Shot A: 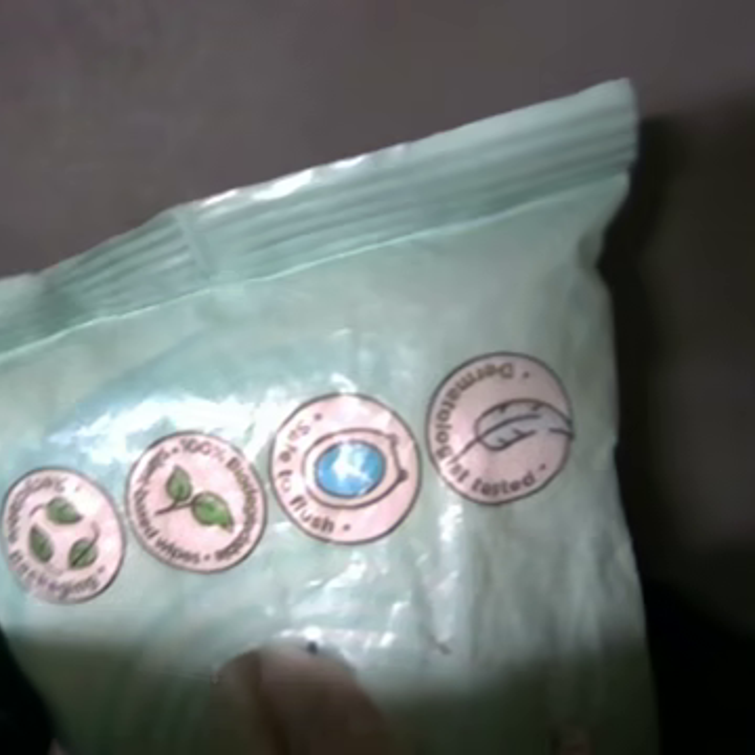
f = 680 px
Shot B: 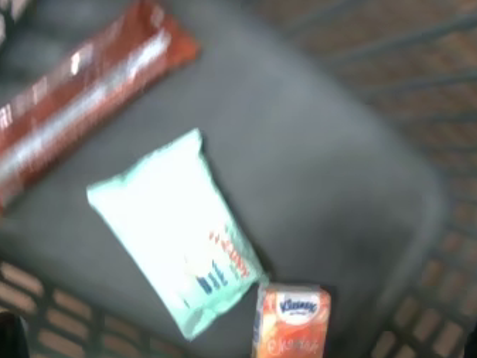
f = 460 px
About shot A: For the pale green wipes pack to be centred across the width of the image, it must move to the right.
